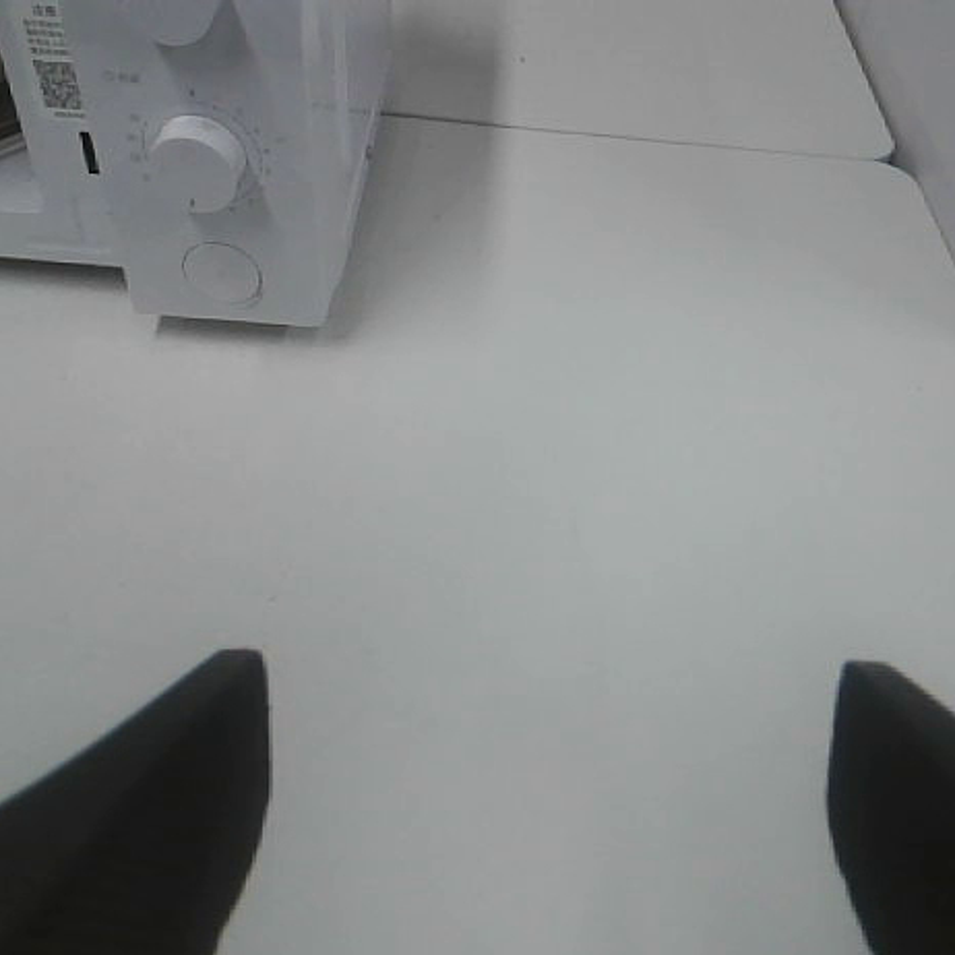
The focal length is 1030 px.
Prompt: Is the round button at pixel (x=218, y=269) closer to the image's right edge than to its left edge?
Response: No.

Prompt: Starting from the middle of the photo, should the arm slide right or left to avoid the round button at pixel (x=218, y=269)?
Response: Right.

